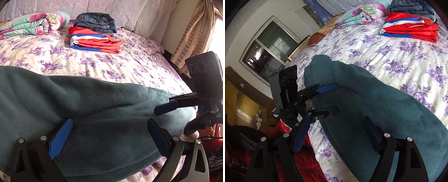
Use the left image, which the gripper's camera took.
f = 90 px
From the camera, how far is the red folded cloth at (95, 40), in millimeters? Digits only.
334
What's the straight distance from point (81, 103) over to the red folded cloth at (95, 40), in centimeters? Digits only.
31.6
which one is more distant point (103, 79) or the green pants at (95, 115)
point (103, 79)
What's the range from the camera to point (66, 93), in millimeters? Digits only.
105
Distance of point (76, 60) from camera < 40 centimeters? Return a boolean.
true
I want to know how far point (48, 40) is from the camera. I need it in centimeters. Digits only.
22.2
